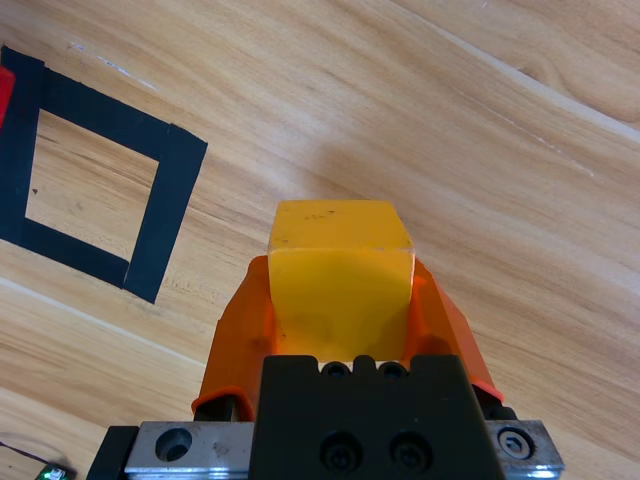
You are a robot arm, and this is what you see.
* **camera depth of the yellow cube at pixel (340, 281) (cm):** 11.7
* **estimated depth of the point at (433, 452) (cm):** 6.3
* **depth of the point at (478, 117) (cm):** 17.2
* **depth reading for the point at (140, 249) (cm):** 21.6
* **which nearer the point at (549, 209) or the point at (362, 235):** point at (362, 235)
* **camera depth of the point at (88, 112) (cm):** 18.8
